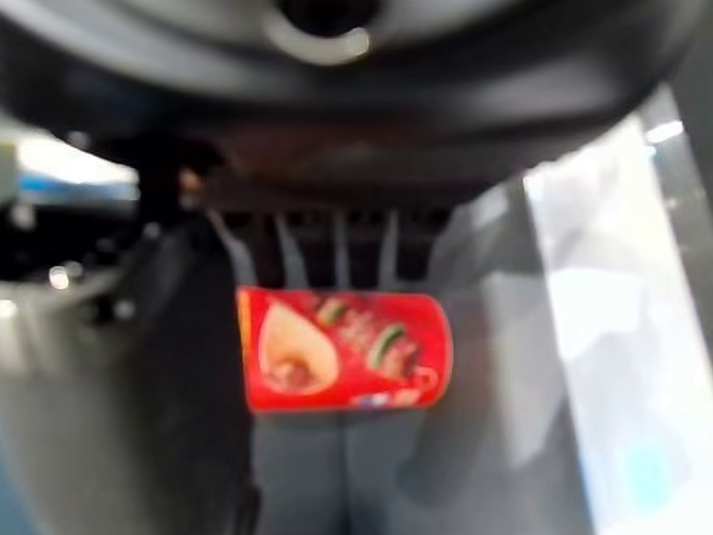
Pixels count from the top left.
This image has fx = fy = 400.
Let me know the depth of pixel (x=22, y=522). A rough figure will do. Approximately 27 cm
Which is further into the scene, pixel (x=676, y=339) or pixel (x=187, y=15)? Pixel (x=676, y=339)
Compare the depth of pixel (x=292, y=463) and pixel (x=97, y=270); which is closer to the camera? Pixel (x=97, y=270)
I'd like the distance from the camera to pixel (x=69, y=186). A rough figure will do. Approximately 6 cm
